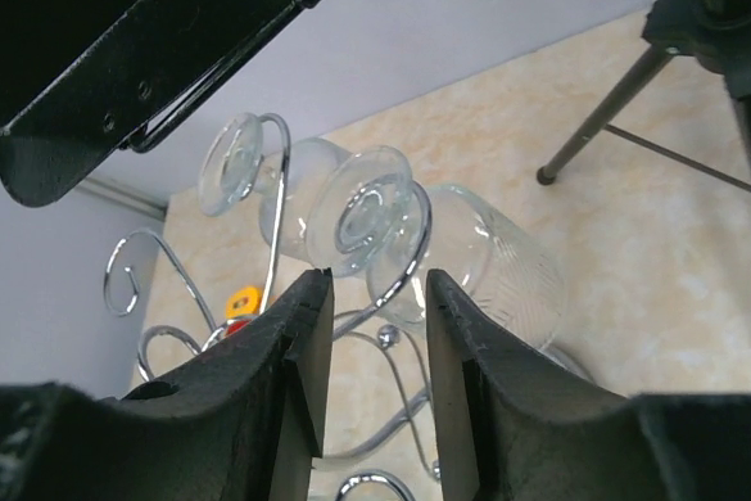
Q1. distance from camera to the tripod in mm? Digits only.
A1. 224

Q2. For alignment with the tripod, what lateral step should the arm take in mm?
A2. right by 140

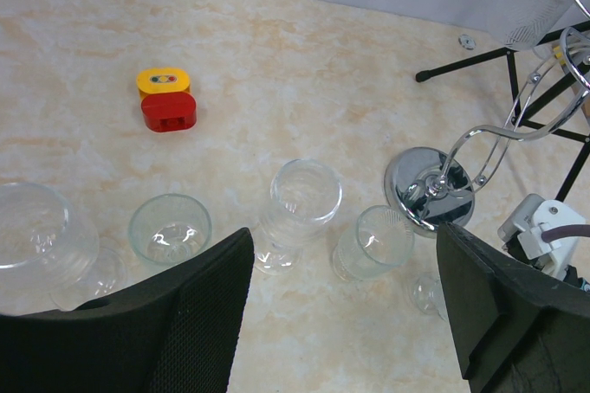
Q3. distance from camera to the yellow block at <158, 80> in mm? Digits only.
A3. 476

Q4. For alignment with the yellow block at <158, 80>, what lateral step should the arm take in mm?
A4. left by 245

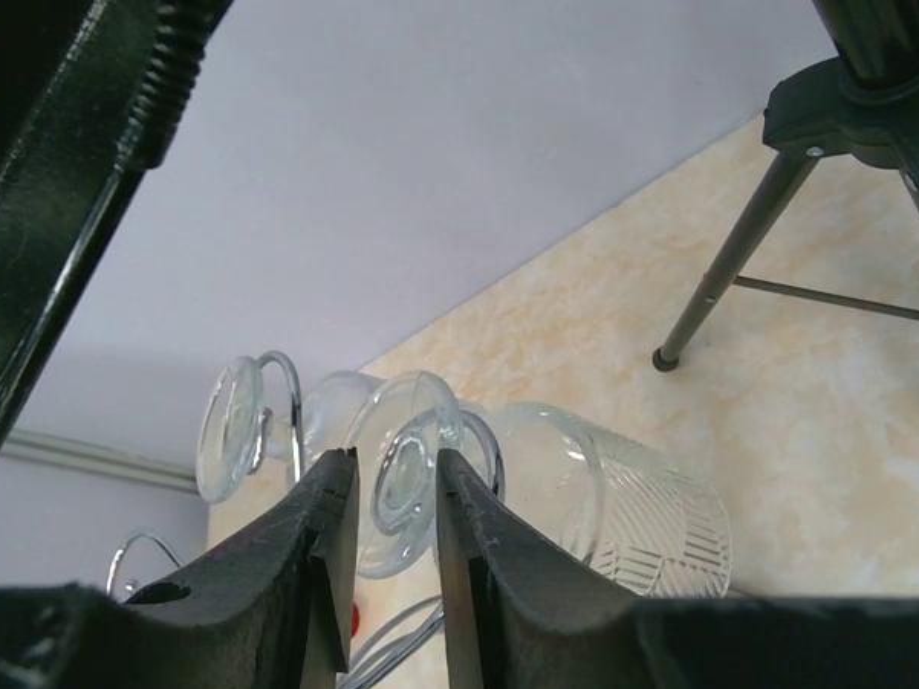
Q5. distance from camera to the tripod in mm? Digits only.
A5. 176

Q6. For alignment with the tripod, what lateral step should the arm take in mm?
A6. right by 135

